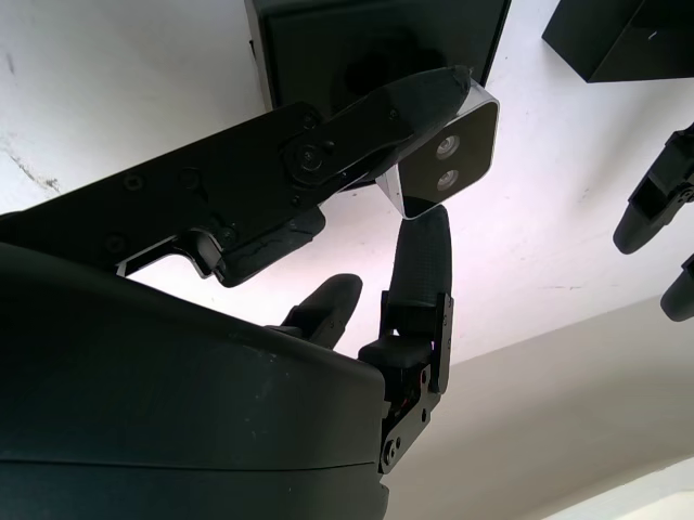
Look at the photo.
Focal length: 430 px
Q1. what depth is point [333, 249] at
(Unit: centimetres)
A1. That's 30.8 cm.

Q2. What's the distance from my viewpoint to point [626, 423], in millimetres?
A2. 774 mm or so.

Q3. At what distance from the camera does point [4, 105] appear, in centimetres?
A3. Approximately 16.4 cm.

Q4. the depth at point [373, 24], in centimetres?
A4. The camera is 14.2 cm from point [373, 24].

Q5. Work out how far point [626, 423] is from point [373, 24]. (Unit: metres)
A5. Straight line: 0.884 m.

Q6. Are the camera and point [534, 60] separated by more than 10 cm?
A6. yes

